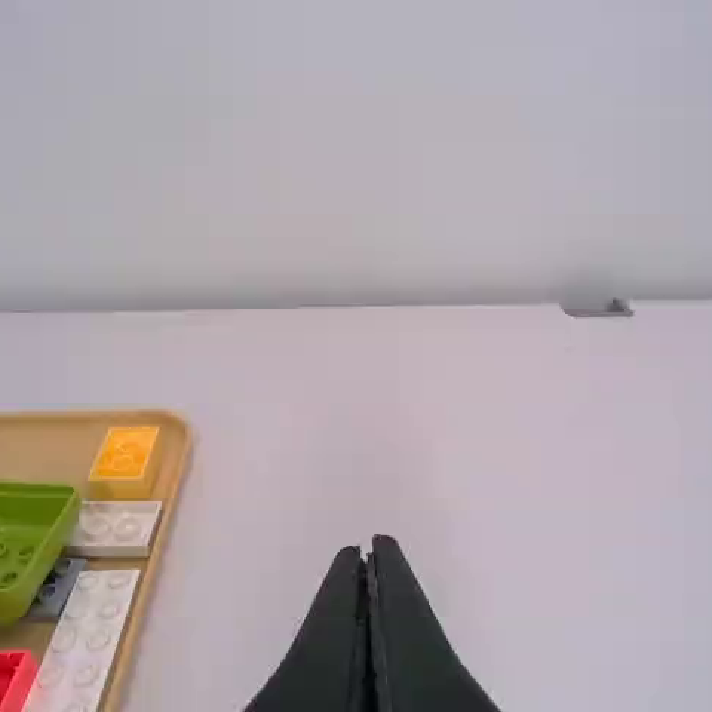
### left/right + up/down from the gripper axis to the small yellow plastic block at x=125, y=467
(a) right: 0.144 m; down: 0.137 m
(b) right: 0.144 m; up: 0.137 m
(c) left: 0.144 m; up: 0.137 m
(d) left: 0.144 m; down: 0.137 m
d

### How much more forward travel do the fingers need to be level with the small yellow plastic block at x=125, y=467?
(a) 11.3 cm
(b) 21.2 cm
b

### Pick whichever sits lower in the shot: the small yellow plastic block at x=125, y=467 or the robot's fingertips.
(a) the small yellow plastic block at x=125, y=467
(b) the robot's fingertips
b

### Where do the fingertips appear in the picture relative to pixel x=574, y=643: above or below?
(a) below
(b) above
b

